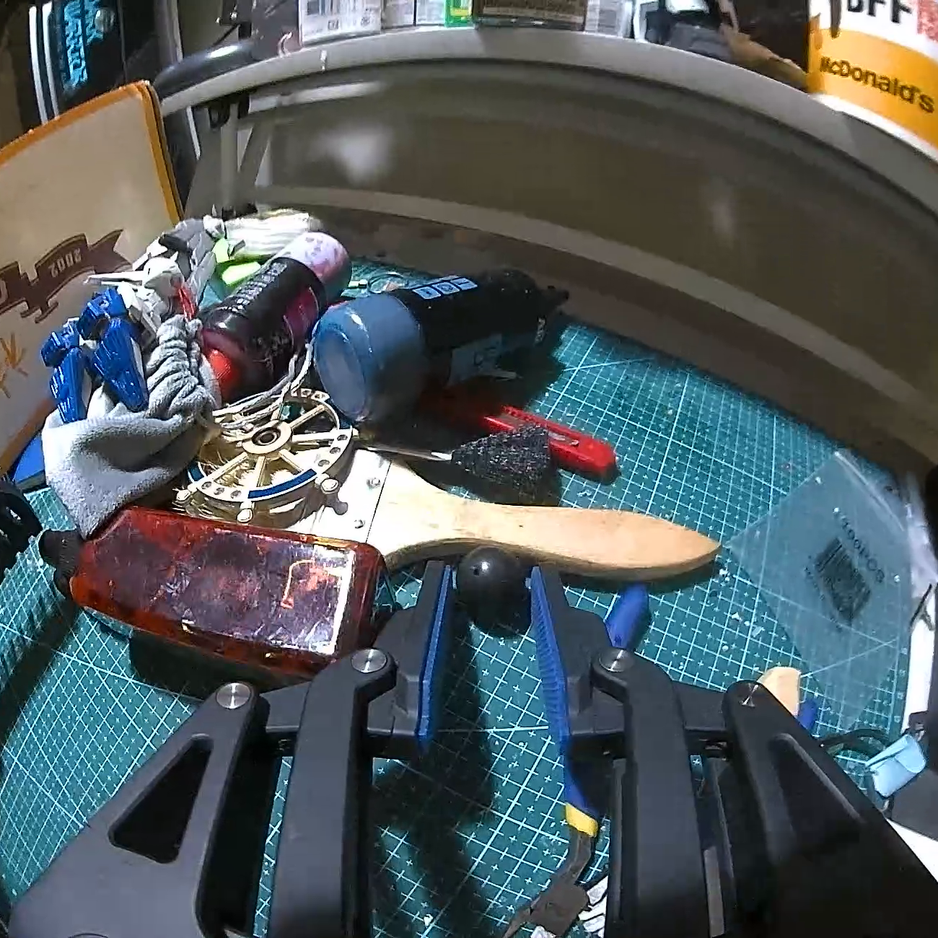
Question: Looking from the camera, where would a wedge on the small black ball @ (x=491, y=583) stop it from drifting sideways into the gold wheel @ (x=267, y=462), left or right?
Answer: left

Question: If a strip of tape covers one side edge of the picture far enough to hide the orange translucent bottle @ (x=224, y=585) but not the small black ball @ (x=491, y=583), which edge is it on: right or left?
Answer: left

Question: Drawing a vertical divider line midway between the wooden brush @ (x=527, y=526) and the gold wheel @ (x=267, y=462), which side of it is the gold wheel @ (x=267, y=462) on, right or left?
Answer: left

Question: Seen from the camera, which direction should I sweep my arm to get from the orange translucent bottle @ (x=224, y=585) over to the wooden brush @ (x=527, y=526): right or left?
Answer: right

